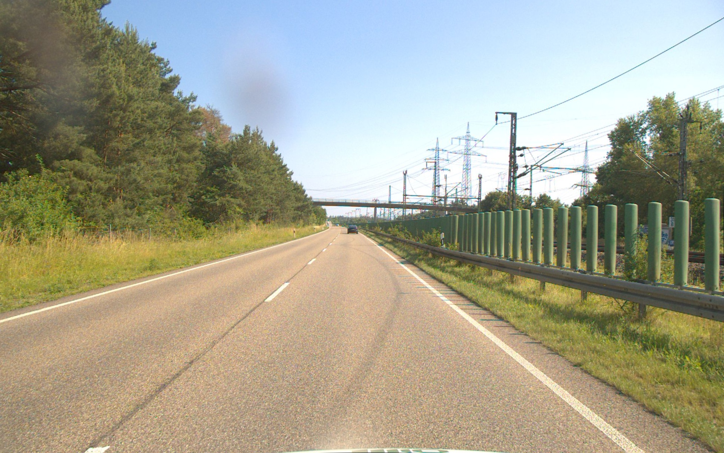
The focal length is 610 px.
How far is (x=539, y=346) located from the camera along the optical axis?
7923mm

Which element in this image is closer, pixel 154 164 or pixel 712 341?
pixel 712 341

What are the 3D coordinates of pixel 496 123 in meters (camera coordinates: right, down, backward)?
(10.31, -7.54, -48.64)

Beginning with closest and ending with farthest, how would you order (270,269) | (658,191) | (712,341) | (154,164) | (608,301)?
(712,341), (608,301), (270,269), (154,164), (658,191)

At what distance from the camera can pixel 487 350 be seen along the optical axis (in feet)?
24.9

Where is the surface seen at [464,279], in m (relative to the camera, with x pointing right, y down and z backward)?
(2.53, 1.43, -16.04)

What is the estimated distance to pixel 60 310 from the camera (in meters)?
10.9

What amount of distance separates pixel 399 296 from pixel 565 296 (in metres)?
3.55

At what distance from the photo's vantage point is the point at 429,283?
16323mm

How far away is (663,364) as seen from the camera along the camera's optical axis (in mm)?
6776

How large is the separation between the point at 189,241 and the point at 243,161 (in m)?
30.6

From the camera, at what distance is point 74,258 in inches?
702

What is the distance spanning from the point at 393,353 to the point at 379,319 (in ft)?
8.83

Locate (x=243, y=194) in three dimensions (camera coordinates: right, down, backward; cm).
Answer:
(-1304, -282, -6366)

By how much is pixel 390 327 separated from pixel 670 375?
4041 mm

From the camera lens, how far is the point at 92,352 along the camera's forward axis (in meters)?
7.34

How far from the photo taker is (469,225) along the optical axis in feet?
66.4

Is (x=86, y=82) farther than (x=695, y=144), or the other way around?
(x=695, y=144)

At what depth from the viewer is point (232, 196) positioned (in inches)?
2391

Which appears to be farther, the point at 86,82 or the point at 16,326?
the point at 86,82

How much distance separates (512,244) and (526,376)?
10.1 m

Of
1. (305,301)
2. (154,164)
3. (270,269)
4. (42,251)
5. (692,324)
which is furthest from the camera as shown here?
(154,164)

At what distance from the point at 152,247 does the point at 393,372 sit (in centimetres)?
2139
